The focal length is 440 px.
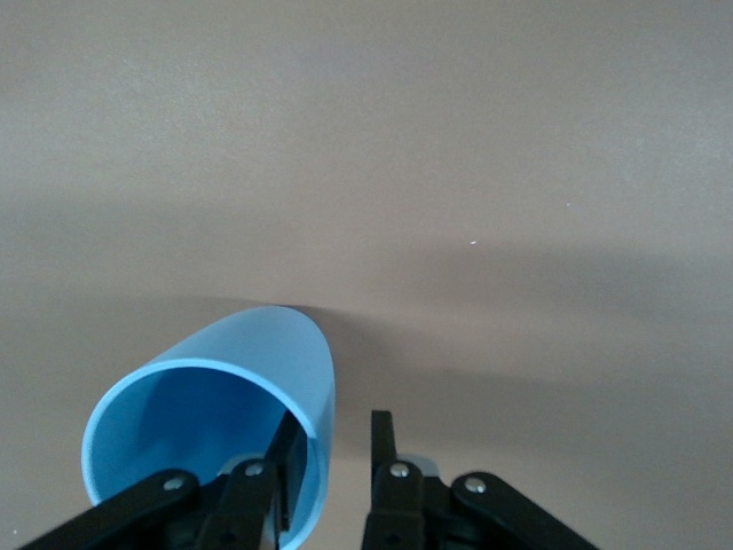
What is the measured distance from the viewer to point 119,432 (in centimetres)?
15.4

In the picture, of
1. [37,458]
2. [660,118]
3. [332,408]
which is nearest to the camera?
[332,408]

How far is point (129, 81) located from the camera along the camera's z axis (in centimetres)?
21.9

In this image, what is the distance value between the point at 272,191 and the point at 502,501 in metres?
0.175

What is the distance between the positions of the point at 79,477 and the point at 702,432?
0.362m

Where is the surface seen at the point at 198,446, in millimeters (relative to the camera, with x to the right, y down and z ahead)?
(-75, 74, 193)

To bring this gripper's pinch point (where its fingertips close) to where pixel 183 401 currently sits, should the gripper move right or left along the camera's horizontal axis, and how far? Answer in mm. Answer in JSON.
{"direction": "left", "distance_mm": 71}

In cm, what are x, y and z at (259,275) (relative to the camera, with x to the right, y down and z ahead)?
(-5.8, -0.1, 23.5)

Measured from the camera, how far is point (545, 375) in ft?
0.773

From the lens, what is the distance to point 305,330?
0.205 meters

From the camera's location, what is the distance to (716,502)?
0.244 metres

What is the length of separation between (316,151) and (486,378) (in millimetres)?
148

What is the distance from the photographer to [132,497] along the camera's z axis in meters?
0.104

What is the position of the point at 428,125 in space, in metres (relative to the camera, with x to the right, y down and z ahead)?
(0.029, -0.073, 0.213)

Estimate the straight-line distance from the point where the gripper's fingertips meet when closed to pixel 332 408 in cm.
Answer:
1.5

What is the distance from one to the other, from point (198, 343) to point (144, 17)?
16.7 centimetres

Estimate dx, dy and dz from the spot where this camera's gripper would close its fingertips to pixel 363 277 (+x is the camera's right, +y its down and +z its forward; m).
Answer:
(0.008, -0.059, 0.068)

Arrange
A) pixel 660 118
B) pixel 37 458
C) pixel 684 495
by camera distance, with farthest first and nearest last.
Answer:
pixel 37 458 > pixel 684 495 > pixel 660 118

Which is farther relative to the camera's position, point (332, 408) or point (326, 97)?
point (326, 97)

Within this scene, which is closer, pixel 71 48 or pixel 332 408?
pixel 332 408

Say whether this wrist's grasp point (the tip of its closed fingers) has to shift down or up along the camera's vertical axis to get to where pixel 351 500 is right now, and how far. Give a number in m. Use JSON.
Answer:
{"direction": "down", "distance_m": 0.072}

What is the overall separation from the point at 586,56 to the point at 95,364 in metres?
0.304

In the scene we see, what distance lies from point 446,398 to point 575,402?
0.069 metres

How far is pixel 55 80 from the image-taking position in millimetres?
222

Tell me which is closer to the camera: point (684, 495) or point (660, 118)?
point (660, 118)

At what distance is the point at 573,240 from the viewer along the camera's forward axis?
220 mm

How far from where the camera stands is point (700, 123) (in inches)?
8.05
